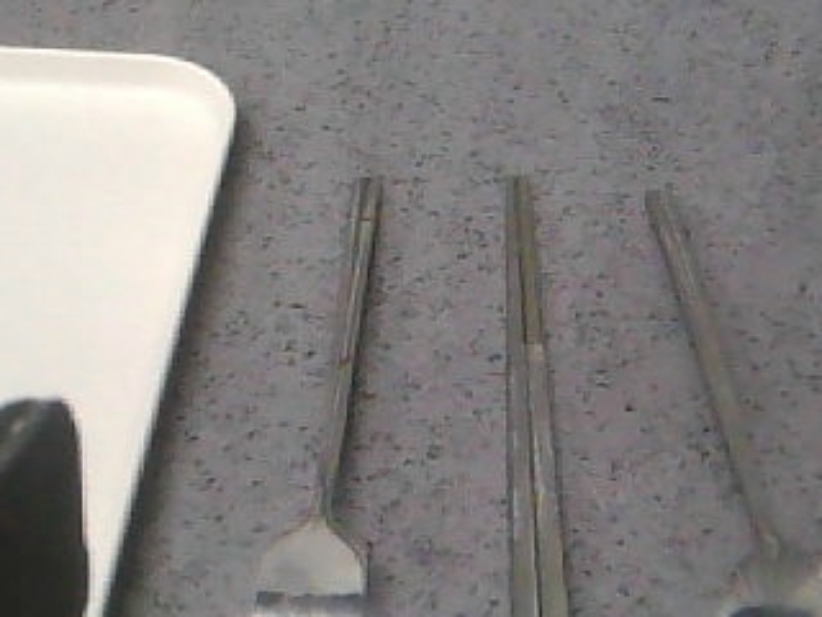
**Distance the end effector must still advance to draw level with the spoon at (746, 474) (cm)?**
Around 17.4 cm.

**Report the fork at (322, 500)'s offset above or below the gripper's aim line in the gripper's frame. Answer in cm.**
11.6 cm down.

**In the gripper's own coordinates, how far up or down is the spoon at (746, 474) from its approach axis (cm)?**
12.2 cm down.

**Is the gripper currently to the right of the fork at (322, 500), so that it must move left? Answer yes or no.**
Yes.

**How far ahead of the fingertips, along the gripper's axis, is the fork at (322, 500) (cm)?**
Around 15.3 cm.

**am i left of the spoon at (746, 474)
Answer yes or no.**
Yes.

